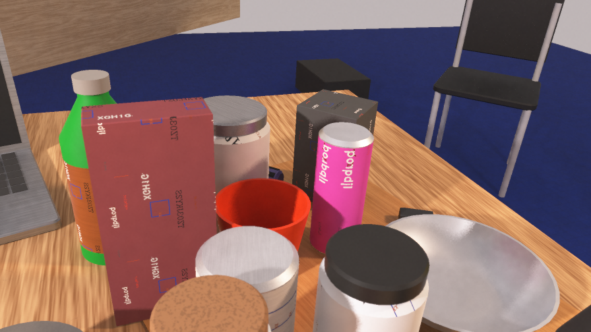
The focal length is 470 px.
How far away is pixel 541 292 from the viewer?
42.3cm

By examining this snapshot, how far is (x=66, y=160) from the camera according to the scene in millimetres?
412

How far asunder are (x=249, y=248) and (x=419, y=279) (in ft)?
0.351

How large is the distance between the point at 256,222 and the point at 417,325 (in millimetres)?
224

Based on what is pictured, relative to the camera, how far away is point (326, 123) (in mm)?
525

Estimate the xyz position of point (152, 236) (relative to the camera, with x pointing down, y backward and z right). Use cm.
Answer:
(5.5, -36.5, -11.2)

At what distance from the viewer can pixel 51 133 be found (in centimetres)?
71.6

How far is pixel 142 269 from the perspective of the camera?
375 millimetres

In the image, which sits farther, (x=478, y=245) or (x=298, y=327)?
(x=478, y=245)

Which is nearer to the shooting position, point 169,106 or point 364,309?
point 364,309

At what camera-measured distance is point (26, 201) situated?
53.1 cm

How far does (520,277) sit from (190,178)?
0.327 meters

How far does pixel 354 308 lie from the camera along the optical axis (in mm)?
277

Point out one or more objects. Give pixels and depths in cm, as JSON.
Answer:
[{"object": "box", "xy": [150, 195], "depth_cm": 34.8}, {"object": "bowl", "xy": [480, 277], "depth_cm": 46.8}, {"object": "jar", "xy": [371, 282], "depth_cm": 27.1}, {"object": "can", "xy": [340, 180], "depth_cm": 44.2}]

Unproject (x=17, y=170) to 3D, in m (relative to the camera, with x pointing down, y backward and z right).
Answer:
(0.006, -0.587, -0.349)

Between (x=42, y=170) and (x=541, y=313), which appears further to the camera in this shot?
(x=42, y=170)

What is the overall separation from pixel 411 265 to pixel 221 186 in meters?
0.238

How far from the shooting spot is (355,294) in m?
0.275
